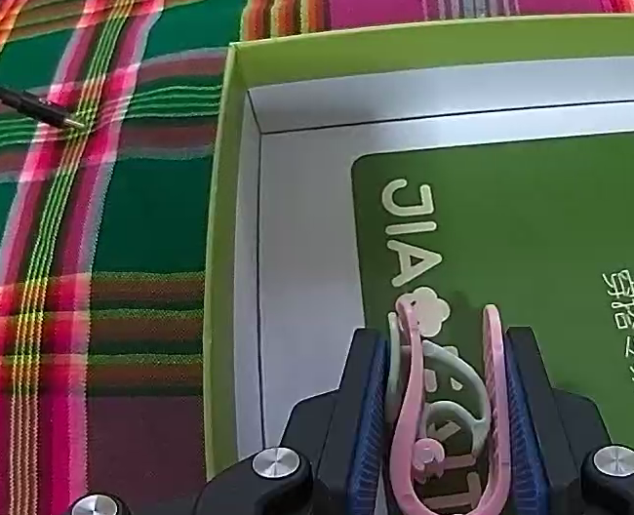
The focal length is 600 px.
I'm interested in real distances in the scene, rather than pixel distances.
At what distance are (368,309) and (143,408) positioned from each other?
0.059m

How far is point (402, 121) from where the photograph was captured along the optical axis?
16.3 cm

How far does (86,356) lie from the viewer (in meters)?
0.145

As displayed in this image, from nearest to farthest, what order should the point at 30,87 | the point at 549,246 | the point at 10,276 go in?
the point at 549,246 < the point at 10,276 < the point at 30,87

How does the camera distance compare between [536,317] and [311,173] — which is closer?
[536,317]

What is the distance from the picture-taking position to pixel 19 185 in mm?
177

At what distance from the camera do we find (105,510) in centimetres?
7.3

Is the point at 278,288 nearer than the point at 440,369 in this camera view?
No

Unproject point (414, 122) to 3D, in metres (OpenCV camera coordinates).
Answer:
(0.027, -0.037, 0.162)

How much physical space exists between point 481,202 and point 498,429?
0.065 meters

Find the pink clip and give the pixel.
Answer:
(444, 436)

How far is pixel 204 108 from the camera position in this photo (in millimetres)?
177

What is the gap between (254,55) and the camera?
0.142m

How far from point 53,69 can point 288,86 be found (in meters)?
0.110

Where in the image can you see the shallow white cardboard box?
(243, 154)

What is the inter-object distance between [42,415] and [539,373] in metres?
0.118

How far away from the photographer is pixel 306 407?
0.097 metres

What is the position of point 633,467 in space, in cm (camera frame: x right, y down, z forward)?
(4.1, 3.0, 7.0)

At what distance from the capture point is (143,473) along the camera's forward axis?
13.0cm
